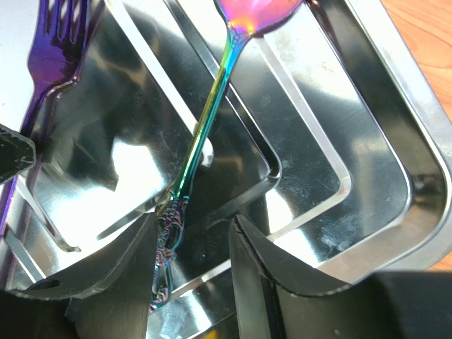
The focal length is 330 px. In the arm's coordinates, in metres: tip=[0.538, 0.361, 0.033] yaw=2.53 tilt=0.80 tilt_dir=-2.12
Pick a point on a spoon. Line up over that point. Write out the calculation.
Spoon: at (212, 107)
Spot straight below the gripper: (192, 219)
Gap right in the image ≈ 0.009 m
Gap up in the image ≈ 0.052 m
Image right, in the arm's axes = (cos(yaw), sin(yaw)) = (cos(2.53), sin(2.53)) = (-0.819, 0.574)
Image up, in the arm's axes = (-sin(yaw), cos(yaw)) = (-0.574, -0.819)
Move = gap right × image right + gap up × image up = 0.009 × (-0.819, 0.574) + 0.052 × (-0.574, -0.819) = (-0.037, -0.037) m
Goal = tip + move = (0.538, 0.361) + (-0.037, -0.037) = (0.501, 0.324) m
Distance to move = √((-0.037)² + (-0.037)²) = 0.052 m
Already lined up (within 0.02 m)? 0.052 ≥ 0.02, so no
